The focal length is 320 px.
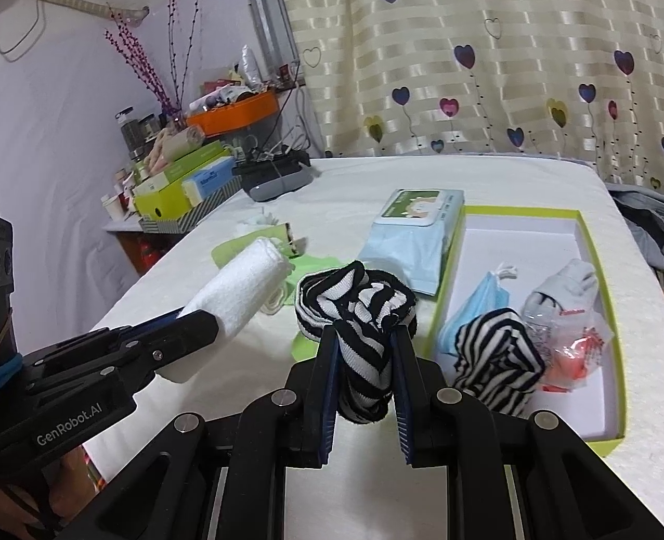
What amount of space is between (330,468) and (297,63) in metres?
1.06

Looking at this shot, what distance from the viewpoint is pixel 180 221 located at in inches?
25.77

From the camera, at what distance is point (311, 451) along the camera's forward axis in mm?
67

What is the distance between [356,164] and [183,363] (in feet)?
1.97

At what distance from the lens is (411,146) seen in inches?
29.81

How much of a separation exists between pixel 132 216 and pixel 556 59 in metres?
1.36

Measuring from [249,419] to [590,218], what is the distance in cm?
45.4

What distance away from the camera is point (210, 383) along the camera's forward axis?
0.29 metres

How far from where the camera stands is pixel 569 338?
165mm

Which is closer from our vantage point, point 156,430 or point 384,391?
point 384,391

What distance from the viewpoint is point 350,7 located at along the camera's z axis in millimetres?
581

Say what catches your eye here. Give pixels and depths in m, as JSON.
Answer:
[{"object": "striped sock", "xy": [359, 307], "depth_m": 0.122}, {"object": "blue mask", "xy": [483, 301], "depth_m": 0.242}, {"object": "wipes pack", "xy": [416, 239], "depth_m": 0.293}, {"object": "tray", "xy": [587, 249], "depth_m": 0.255}, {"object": "orange packet", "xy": [577, 348], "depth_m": 0.159}]

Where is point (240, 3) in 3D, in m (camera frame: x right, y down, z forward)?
(-0.328, -0.858, 0.747)

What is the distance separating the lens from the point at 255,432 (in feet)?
0.22

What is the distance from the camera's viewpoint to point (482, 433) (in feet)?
0.20

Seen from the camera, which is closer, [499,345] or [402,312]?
[402,312]

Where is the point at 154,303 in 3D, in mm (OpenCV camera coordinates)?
(-279, 54, 444)

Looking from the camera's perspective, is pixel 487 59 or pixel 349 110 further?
pixel 349 110
